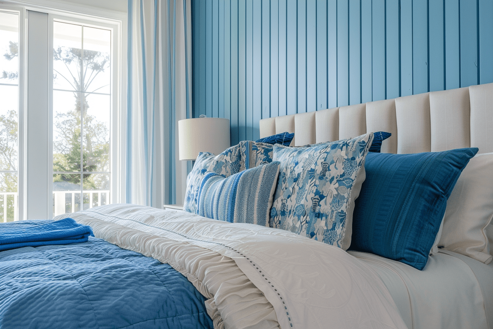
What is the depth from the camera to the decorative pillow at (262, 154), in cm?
187.2
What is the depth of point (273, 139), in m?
2.09
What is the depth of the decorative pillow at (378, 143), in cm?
156.2
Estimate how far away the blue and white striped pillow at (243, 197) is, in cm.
147.9
